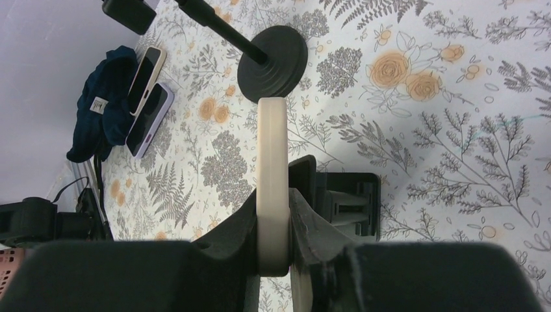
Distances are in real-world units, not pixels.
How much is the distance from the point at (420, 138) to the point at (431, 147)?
About 14 millimetres, straight-line.
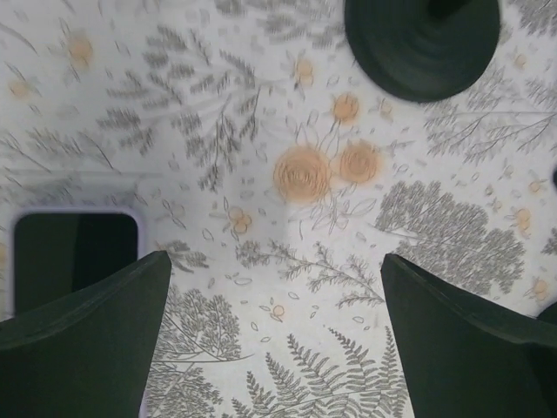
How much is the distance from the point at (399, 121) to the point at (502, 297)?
About 159 millimetres, straight-line.
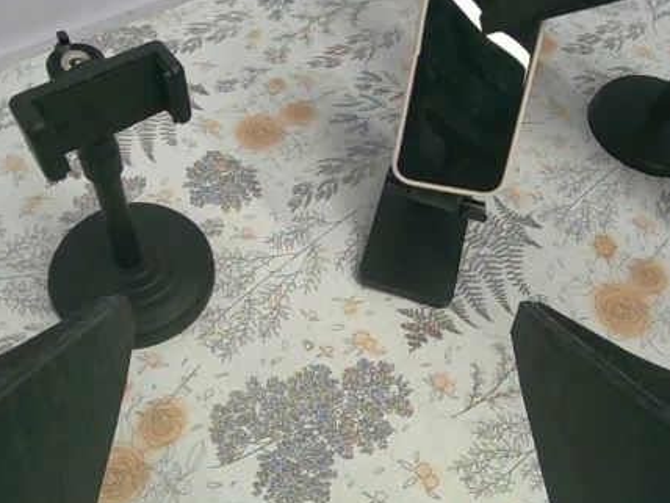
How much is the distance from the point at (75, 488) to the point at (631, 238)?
About 503 millimetres, straight-line.
